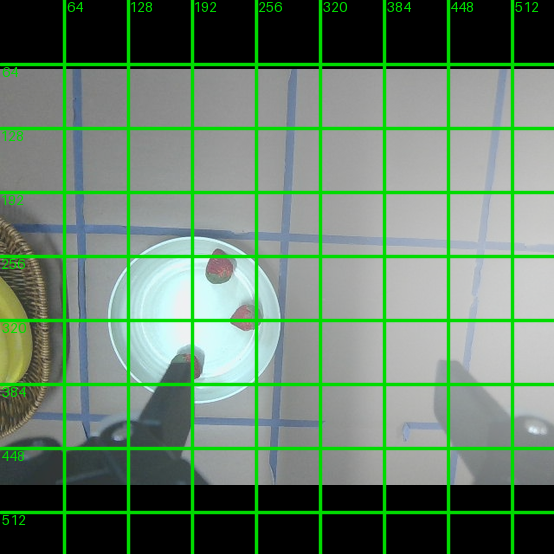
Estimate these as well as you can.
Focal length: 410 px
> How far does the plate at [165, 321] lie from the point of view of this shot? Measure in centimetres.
47.9
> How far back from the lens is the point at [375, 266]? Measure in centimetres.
48.4
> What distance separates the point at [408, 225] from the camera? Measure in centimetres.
47.7
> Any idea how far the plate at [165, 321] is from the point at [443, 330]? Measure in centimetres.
33.9
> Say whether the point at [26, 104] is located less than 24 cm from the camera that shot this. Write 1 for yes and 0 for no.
0
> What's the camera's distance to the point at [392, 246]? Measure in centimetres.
48.1
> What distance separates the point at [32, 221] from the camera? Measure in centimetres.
45.9
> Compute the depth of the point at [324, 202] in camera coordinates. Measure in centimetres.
46.9
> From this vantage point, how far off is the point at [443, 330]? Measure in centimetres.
50.2
